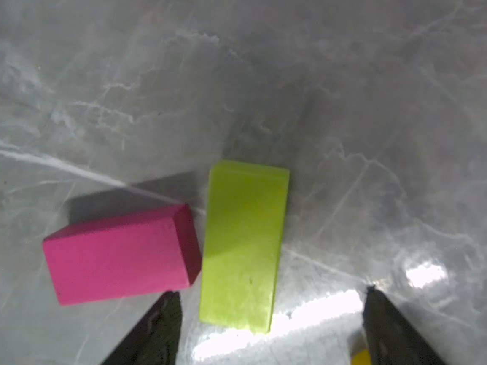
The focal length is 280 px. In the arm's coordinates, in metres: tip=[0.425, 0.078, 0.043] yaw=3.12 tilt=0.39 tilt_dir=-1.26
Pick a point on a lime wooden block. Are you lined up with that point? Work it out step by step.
Lime wooden block: pixel (247, 199)
Spot straight below the gripper: (266, 283)
Error right in the picture ≈ -0.008 m
Error up in the picture ≈ 0.031 m
Picture right, in the arm's axes = (cos(yaw), sin(yaw)) = (cos(3.12), sin(3.12)) = (-1.000, 0.022)
Picture up, in the arm's axes = (-sin(yaw), cos(yaw)) = (-0.022, -1.000)
Move = error right × picture right + error up × picture up = -0.008 × (-1.000, 0.022) + 0.031 × (-0.022, -1.000) = (0.007, -0.031) m
Target = tip + move = (0.425, 0.078) + (0.007, -0.031) = (0.432, 0.047) m
Length of the move = √(0.007² + (-0.031)²) = 0.032 m
Lined up (within 0.02 m)? 0.032 ≥ 0.02, so no
